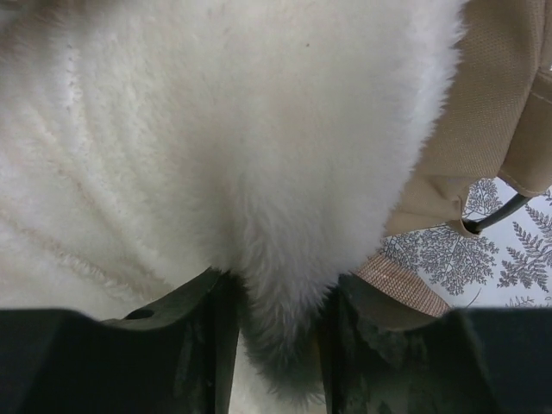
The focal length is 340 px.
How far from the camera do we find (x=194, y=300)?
0.278 feet

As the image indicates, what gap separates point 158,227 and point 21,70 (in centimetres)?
10.6

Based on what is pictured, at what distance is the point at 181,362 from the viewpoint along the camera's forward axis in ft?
0.20

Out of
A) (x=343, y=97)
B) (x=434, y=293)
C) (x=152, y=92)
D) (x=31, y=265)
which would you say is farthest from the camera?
(x=434, y=293)

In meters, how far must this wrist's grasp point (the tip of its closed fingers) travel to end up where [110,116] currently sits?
0.10

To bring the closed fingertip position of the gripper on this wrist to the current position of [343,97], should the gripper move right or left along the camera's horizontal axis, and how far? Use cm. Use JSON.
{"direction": "right", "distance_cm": 2.3}

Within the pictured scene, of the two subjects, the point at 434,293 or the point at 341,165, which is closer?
the point at 341,165

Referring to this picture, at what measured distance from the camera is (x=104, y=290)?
19.4 cm

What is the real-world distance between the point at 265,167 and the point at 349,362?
67 millimetres

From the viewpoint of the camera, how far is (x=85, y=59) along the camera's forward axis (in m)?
0.15

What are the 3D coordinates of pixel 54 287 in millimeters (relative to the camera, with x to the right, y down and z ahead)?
(-132, 45, 197)

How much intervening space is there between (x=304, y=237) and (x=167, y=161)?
71 mm

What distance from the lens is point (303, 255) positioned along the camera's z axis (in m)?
0.11

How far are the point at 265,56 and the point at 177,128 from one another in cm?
4.8

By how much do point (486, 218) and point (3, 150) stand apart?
330 mm

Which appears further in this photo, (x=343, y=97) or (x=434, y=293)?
(x=434, y=293)

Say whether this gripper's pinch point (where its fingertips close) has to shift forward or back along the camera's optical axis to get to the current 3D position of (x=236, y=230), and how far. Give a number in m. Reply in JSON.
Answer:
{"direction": "back", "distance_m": 0.031}

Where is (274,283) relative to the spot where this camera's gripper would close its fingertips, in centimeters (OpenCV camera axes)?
(0.0, 0.5, -3.7)

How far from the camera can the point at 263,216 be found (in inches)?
4.44

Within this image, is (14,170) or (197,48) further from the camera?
(14,170)

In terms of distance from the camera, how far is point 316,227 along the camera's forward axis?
112 mm

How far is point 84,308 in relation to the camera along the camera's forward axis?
0.639ft

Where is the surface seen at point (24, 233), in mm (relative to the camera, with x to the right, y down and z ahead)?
(-144, 13, 188)

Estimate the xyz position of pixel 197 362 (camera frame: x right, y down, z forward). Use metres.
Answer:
(-0.017, 0.032, 0.071)

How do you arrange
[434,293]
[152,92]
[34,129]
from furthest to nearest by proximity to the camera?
1. [434,293]
2. [34,129]
3. [152,92]

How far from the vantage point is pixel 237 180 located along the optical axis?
118mm

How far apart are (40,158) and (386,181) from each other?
0.571 feet
